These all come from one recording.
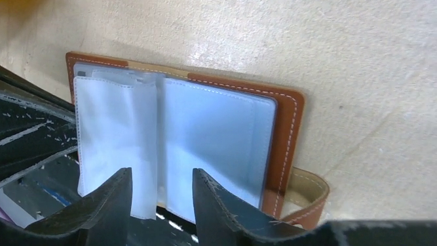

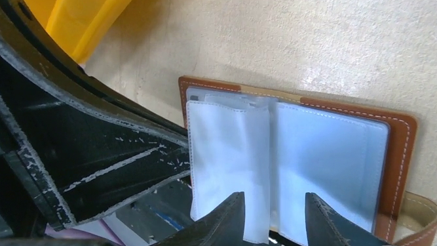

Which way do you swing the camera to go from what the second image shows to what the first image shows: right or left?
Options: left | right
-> right
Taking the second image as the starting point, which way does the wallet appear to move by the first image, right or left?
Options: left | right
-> left
